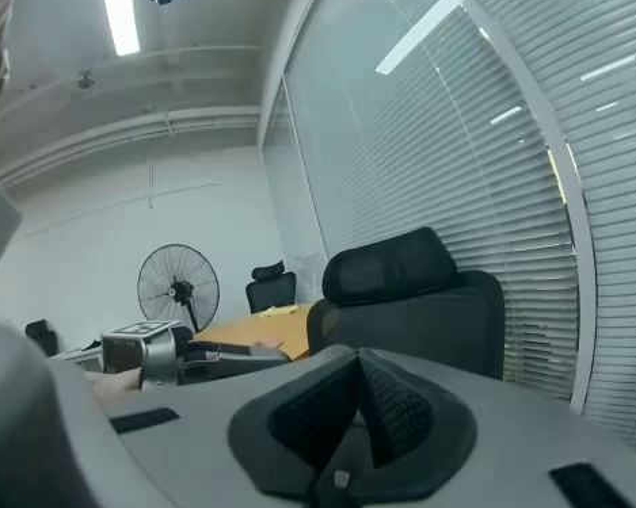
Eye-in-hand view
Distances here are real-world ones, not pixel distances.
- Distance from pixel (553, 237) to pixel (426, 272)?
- 29 cm
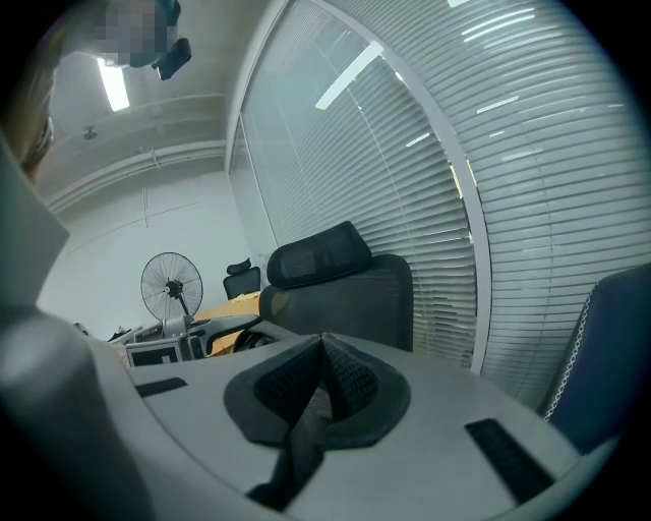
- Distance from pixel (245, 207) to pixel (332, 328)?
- 157 cm
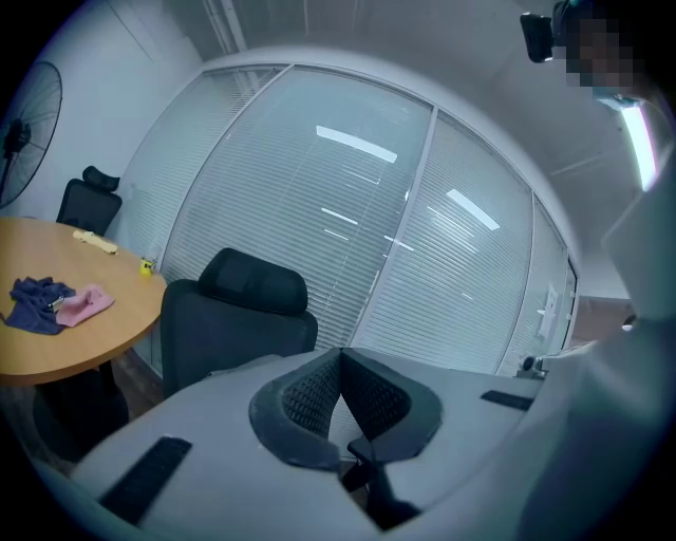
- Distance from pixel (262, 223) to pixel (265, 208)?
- 7 cm
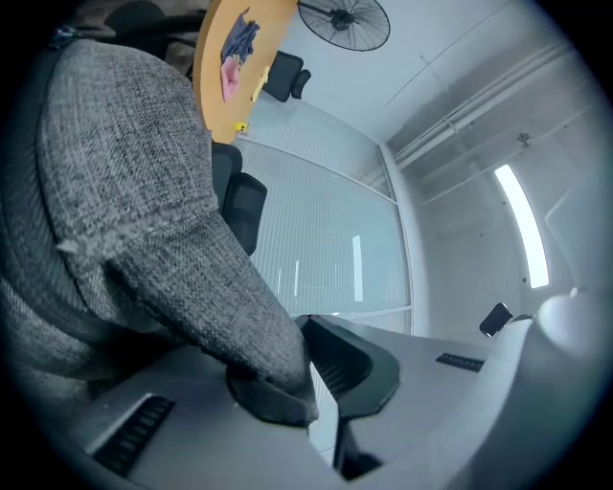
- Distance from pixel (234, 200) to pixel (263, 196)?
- 13 cm
